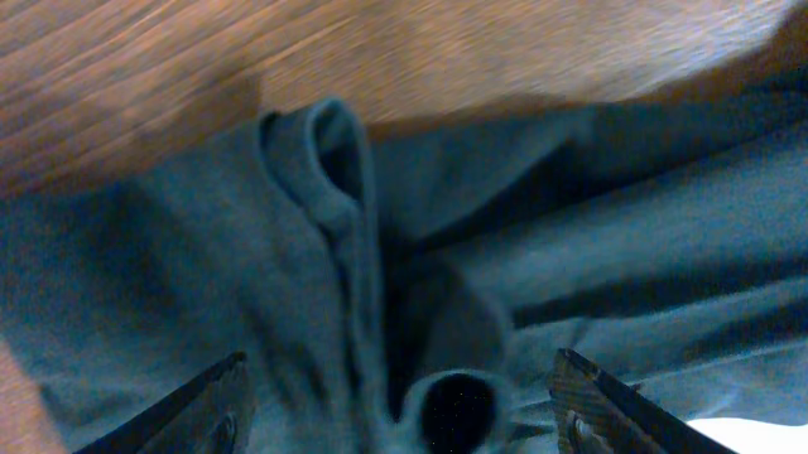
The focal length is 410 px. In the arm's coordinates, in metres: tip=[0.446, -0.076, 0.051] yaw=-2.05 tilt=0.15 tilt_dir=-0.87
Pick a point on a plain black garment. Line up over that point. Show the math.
Plain black garment: pixel (399, 265)
Where the gripper would land: (394, 290)
Error right in the picture ~ 0.002 m
Error up in the picture ~ 0.007 m
Picture right, in the arm's axes = (cos(yaw), sin(yaw)) = (cos(-2.05), sin(-2.05)) = (-0.461, -0.887)
Picture up, in the arm's axes = (-sin(yaw), cos(yaw)) = (0.887, -0.461)
Move = error right * picture right + error up * picture up = 0.002 * (-0.461, -0.887) + 0.007 * (0.887, -0.461) = (0.005, -0.005) m
Target = tip + move = (0.446, -0.076) + (0.005, -0.005) = (0.451, -0.081) m
Length of the move = sqrt(0.005**2 + (-0.005)**2) = 0.007 m
Lined up to begin with (within 0.02 m)? 0.007 < 0.02, so yes
